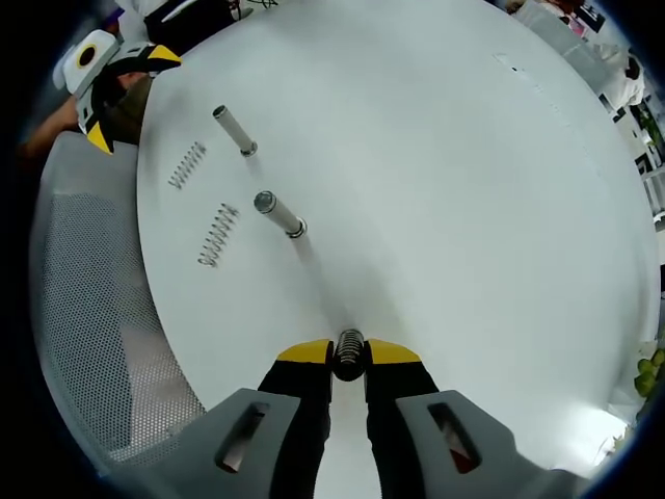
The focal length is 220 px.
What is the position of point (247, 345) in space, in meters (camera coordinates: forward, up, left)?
(0.148, -0.078, 0.073)

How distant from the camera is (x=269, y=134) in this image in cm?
18.0

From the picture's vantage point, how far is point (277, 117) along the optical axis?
0.183m

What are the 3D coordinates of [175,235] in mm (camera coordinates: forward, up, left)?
(171, 10, 162)

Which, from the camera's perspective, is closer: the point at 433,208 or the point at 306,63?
the point at 433,208

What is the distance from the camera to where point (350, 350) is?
0.354 ft

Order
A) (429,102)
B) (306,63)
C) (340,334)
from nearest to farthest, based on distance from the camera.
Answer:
(340,334) < (429,102) < (306,63)

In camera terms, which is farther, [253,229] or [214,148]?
[214,148]

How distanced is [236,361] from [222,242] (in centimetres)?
9.9

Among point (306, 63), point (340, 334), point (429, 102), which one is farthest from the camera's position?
point (306, 63)

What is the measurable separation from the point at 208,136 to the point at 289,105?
0.096m

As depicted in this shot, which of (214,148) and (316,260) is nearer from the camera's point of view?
(316,260)

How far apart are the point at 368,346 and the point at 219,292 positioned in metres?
0.126

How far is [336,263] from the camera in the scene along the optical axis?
155mm

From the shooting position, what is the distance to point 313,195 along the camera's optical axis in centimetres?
16.5

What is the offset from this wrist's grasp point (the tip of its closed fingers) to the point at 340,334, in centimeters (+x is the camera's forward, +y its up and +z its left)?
(2.0, 0.0, 0.4)

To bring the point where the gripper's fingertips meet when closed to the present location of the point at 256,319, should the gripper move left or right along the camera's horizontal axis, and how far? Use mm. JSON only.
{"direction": "left", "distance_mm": 68}

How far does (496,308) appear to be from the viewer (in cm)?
13.8

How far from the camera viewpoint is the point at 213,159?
0.182 metres

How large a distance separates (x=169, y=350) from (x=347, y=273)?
205 millimetres

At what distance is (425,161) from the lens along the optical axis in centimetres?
16.4

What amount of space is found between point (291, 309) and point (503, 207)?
0.634 ft

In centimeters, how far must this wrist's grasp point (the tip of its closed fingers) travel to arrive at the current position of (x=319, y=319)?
3.1

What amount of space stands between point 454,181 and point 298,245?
13.5cm

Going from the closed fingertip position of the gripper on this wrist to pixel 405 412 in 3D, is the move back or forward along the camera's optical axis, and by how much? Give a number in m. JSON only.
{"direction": "back", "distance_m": 0.078}

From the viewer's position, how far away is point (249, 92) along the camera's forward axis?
0.197 meters

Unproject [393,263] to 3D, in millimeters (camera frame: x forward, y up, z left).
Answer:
(151, -13, -37)
